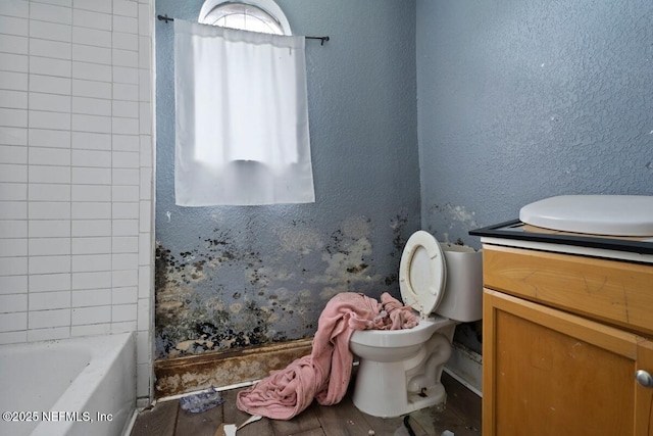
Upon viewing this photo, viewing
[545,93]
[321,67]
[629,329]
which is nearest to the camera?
[629,329]

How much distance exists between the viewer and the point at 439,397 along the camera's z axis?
146 cm

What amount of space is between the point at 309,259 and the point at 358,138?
77 cm

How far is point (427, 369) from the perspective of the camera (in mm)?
1509

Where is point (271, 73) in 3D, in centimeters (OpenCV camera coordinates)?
(-29, -76, 163)

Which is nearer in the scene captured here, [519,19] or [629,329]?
[629,329]

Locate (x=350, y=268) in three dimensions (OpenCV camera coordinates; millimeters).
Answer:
(141, 294, 1826)

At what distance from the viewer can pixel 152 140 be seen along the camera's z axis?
1462mm

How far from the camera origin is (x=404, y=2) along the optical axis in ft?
6.39

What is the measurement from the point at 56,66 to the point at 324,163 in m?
1.27

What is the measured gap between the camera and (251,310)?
5.42ft

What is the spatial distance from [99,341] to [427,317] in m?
1.42

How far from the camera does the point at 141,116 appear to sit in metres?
1.43

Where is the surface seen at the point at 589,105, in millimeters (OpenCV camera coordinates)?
(919, -393, 1087)

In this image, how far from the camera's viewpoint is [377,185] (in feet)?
6.16

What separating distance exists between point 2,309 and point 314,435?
4.45 ft

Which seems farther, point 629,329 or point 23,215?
point 23,215

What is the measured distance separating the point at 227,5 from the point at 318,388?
2040mm

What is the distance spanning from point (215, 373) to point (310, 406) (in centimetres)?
52

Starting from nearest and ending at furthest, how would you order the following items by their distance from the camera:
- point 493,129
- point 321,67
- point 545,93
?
point 545,93, point 493,129, point 321,67

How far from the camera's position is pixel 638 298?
1.91 ft

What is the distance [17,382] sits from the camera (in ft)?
3.84
